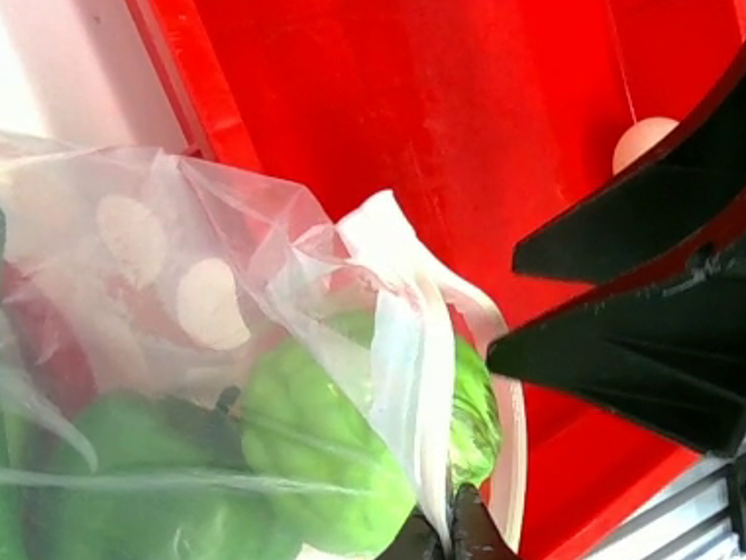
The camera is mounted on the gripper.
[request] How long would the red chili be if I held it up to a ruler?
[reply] 5.5 centimeters, roughly.
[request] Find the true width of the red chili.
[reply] It's about 1.7 centimeters across.
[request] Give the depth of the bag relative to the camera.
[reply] It's roughly 26.0 centimeters from the lens.
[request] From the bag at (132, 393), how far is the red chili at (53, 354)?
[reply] The distance is about 2.8 centimeters.
